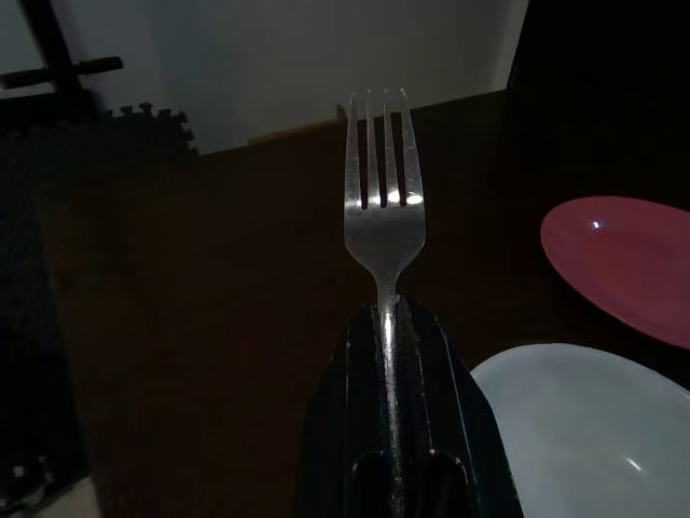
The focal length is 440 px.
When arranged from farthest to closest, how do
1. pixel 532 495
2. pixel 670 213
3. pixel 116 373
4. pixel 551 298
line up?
pixel 670 213 → pixel 551 298 → pixel 116 373 → pixel 532 495

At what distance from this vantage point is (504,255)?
376mm

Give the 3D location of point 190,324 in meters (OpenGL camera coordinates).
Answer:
(-0.116, -0.048, -0.316)

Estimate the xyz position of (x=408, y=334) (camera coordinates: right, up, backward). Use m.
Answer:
(0.012, -0.015, -0.090)

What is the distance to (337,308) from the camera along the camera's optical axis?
32.3 centimetres

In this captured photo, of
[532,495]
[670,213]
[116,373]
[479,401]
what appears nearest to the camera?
[479,401]

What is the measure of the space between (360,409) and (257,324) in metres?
0.252

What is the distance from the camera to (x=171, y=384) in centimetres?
27.6

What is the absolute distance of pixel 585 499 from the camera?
217 millimetres

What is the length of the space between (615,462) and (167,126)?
1.100 m

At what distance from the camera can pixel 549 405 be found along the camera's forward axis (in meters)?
0.236

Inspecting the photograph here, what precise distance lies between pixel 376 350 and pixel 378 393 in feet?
0.038

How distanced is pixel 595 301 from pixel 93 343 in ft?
1.164

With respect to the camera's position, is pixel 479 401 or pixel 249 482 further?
pixel 249 482

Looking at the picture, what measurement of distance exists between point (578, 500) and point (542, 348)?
0.074 meters

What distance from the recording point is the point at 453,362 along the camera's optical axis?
0.082 m

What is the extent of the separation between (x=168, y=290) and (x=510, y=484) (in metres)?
0.321

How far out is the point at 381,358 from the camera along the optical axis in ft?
0.277

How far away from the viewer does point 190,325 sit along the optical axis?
31.5cm

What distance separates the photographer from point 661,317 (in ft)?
1.066

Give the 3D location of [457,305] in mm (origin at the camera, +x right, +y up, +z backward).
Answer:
(79, -36, -327)

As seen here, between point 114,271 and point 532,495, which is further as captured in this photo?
point 114,271

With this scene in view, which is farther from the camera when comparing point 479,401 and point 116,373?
point 116,373
